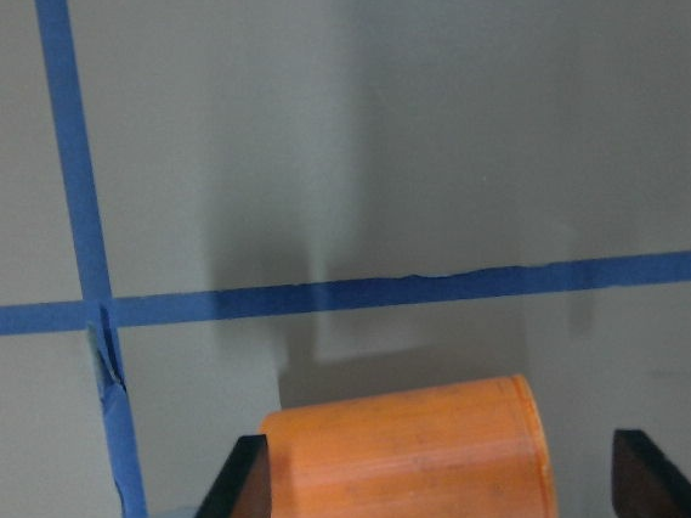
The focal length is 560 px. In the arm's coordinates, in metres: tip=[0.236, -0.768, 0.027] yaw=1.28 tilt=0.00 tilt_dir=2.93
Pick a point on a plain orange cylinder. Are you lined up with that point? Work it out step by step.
Plain orange cylinder: at (449, 459)
Going straight down, the gripper lands at: (435, 445)
Offset right in the picture ≈ 0.004 m
Offset up in the picture ≈ -0.002 m
Picture right, in the arm's axes = (cos(yaw), sin(yaw)) = (cos(1.28), sin(1.28)) = (0.287, 0.958)
Picture up, in the arm's axes = (-sin(yaw), cos(yaw)) = (-0.958, 0.287)
Move = offset right × picture right + offset up × picture up = 0.004 × (0.287, 0.958) + (-0.002) × (-0.958, 0.287) = (0.003, 0.003) m
Goal = tip + move = (0.236, -0.768) + (0.003, 0.003) = (0.239, -0.765) m
Distance to move = √(0.003² + 0.003²) = 0.004 m
Lined up (within 0.02 m)? 0.004 < 0.02, so yes
